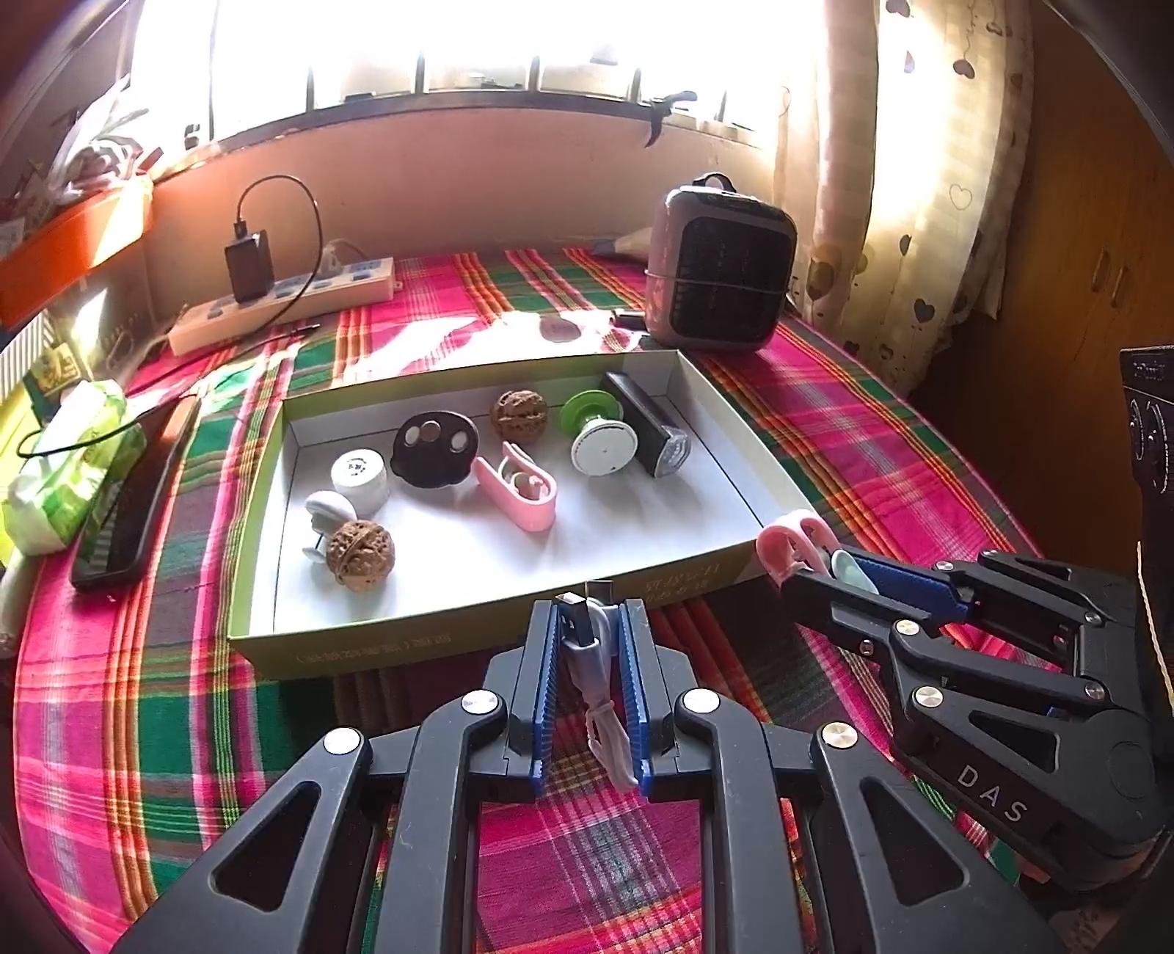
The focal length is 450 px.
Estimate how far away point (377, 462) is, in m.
0.197
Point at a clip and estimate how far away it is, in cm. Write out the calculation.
Pixel: (523, 492)
Opposite edges: (498, 507), (537, 466)
Apparent size = sqrt((537 - 498)^2 + (507 - 466)^2) = 57 px
Physical size ≈ 2.6 cm
Depth = focal length * physical size / apparent size = 450 * 2.6 / 57 = 20.5 cm
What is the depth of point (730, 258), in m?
0.286
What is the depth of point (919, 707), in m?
0.069
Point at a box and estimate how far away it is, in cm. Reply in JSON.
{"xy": [674, 538], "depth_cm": 21.0}
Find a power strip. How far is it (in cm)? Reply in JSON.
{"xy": [365, 282], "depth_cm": 34.9}
